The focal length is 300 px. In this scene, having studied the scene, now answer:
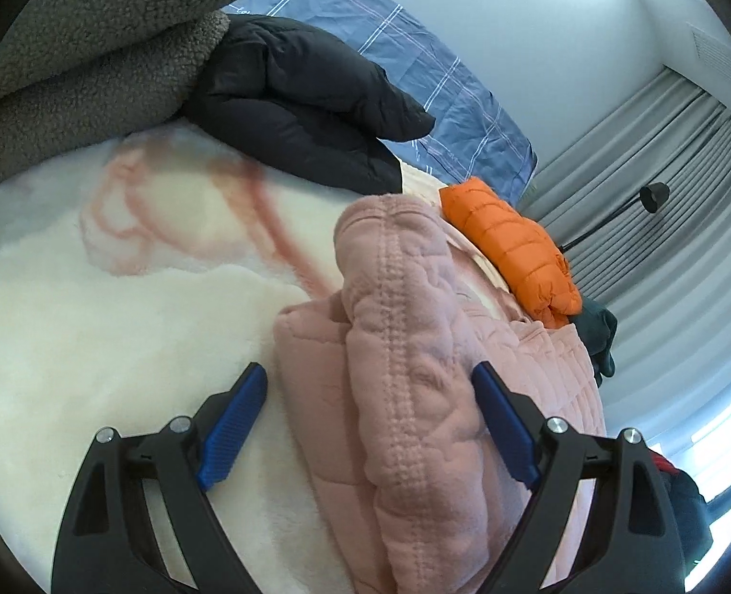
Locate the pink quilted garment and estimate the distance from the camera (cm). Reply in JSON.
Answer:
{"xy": [416, 389], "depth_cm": 8.2}

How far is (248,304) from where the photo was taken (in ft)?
0.41

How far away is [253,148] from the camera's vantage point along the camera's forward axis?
169 millimetres

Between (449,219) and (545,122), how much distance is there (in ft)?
4.13

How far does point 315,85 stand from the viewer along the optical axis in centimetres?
16.5

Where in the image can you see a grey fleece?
[78, 58]

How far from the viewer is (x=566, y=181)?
1.30m

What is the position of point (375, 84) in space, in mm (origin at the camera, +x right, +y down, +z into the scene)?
(8, -176, 198)

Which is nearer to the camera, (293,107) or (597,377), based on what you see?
(293,107)

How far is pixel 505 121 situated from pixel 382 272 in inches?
53.11

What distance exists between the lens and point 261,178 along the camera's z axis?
0.18m

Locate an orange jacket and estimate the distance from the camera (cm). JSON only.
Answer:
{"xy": [512, 250], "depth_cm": 44.5}

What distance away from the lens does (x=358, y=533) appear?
0.07m

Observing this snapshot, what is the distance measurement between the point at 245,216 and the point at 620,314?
4.879 feet

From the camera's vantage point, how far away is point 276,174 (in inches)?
7.64

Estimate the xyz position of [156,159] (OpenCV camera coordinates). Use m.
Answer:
(-0.127, -0.081, 0.130)

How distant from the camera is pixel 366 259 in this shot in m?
0.10

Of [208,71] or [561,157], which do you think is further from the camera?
[561,157]

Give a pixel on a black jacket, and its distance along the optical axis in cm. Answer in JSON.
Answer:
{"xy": [296, 111], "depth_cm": 17.2}

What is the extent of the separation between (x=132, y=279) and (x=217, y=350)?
0.05 metres
